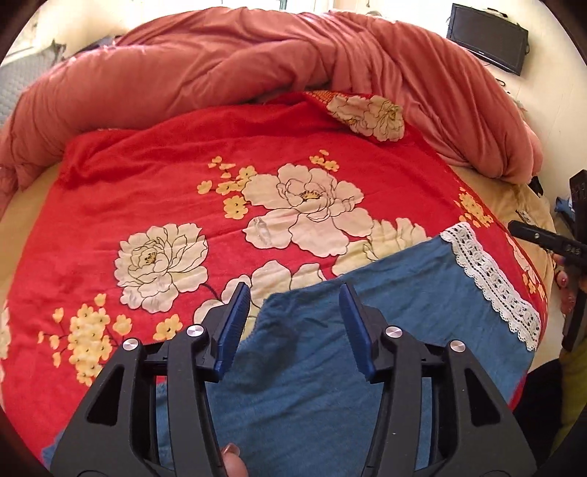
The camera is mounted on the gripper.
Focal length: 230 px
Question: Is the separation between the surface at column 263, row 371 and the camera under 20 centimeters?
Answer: Yes

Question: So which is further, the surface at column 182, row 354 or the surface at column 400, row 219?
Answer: The surface at column 400, row 219

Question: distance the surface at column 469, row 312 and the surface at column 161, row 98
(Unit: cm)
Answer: Approximately 55.9 centimeters

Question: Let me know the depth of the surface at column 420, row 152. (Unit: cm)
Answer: Approximately 40.7 centimeters

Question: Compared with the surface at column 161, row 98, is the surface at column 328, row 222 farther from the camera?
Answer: No

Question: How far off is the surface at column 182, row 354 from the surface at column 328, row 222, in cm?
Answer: Approximately 21.8 centimeters

